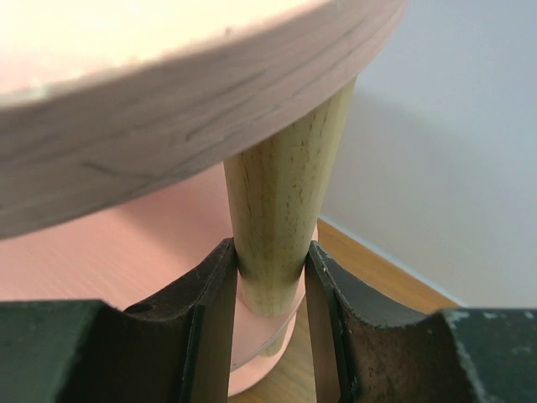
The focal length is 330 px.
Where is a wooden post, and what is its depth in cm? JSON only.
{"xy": [277, 180], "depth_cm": 8.4}
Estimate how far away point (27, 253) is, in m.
0.188
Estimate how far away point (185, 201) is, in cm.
21.4
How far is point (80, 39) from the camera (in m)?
0.039
